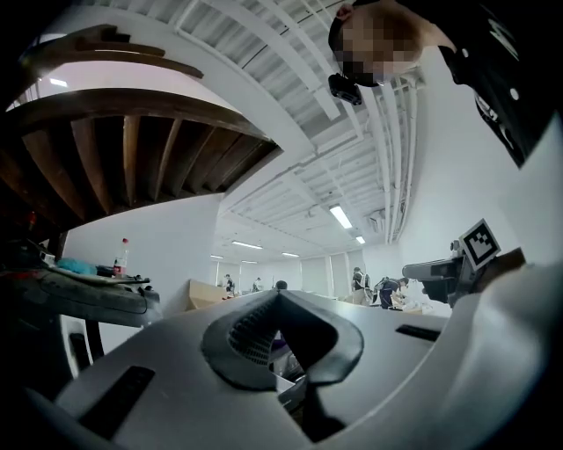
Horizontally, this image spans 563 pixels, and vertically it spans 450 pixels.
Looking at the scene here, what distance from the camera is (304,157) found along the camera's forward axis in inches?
51.53

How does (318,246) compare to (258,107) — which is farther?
(318,246)

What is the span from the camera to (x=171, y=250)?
1299mm

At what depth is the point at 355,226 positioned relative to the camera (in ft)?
11.73

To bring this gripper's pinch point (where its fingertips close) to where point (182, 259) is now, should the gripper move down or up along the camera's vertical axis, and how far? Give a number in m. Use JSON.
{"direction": "down", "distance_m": 0.366}

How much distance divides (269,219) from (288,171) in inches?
72.74

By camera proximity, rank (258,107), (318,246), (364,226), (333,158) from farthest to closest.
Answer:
(318,246) → (364,226) → (333,158) → (258,107)

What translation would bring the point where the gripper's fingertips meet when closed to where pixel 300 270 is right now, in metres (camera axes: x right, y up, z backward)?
(1.057, -2.104, -6.013)

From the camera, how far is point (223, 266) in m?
5.21

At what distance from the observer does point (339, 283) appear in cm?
521.7

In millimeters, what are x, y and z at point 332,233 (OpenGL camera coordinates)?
(1742, -260, -4107)

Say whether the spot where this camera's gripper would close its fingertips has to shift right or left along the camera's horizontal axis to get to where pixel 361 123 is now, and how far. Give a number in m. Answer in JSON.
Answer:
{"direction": "right", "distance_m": 0.843}

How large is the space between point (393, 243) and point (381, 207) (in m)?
3.05

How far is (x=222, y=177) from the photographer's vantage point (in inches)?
62.35

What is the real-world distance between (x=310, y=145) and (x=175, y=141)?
46.41 inches

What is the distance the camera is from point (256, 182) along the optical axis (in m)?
1.68

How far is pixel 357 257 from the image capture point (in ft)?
16.86

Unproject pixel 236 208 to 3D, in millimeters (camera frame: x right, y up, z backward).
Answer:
(-885, 352, -2720)

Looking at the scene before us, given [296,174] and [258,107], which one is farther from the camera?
[296,174]

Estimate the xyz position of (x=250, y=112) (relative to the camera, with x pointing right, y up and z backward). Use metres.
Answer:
(-0.220, 0.894, -0.856)

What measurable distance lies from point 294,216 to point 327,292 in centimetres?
426.8

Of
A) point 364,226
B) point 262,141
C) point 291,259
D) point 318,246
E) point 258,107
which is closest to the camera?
point 258,107

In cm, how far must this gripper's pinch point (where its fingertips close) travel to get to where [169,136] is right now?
101.1

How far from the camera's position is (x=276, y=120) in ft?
3.06

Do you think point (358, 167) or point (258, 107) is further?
point (358, 167)

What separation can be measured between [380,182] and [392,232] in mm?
2642

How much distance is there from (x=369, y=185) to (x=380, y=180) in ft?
1.44
